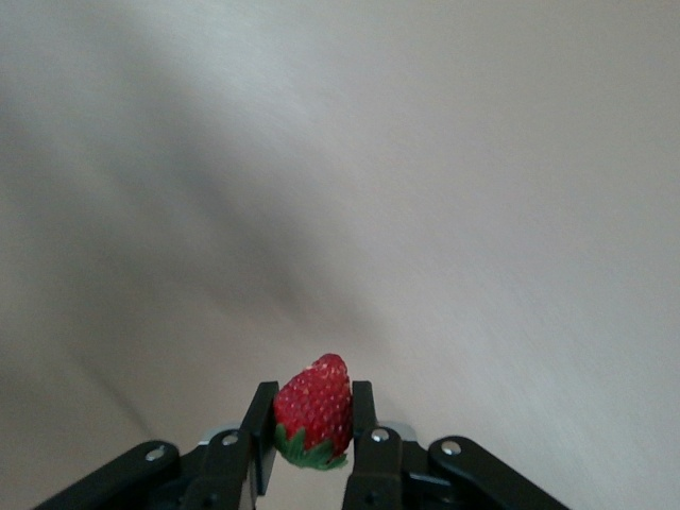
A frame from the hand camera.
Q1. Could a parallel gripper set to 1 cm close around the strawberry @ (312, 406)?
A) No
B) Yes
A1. A

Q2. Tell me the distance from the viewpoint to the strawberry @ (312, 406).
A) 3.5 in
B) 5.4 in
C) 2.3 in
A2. B

